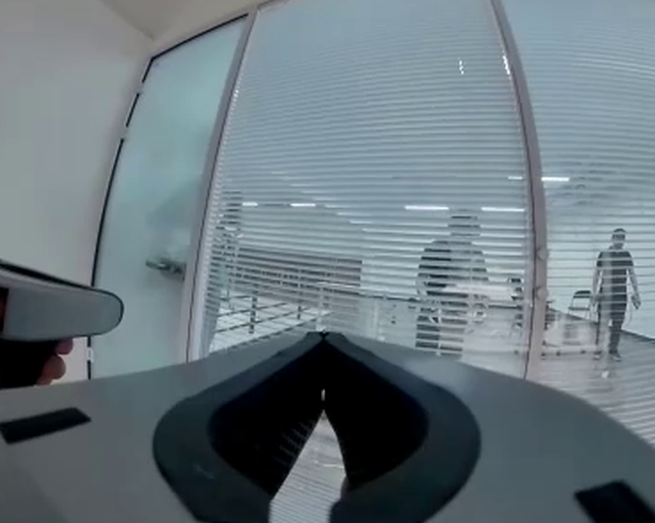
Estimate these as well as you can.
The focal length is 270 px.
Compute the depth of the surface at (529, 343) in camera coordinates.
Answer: About 56.9 centimeters.
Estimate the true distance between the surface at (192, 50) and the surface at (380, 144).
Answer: About 122.9 centimeters.
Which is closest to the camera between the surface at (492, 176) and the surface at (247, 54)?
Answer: The surface at (492, 176).
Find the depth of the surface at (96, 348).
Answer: About 120.4 centimeters.
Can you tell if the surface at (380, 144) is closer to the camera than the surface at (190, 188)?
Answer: Yes.
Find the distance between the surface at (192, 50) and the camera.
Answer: About 104.9 centimeters.
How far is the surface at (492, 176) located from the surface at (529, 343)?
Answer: About 42.2 centimeters.
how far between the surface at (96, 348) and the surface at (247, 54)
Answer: About 169.3 centimeters.
